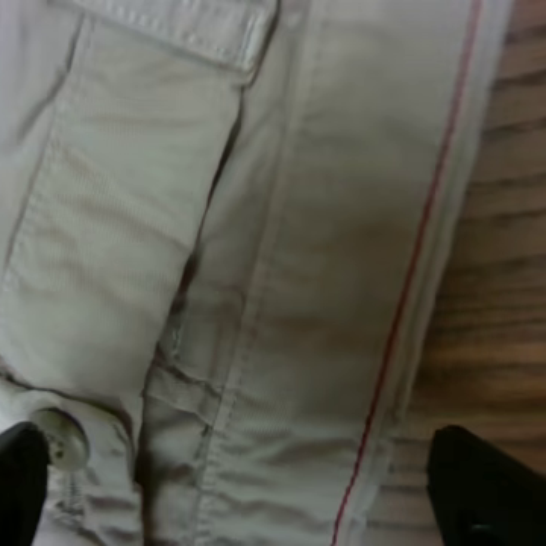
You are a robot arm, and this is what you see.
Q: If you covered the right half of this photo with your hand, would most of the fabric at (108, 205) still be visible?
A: yes
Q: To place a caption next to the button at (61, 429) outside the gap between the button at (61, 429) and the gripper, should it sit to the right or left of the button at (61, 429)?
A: left
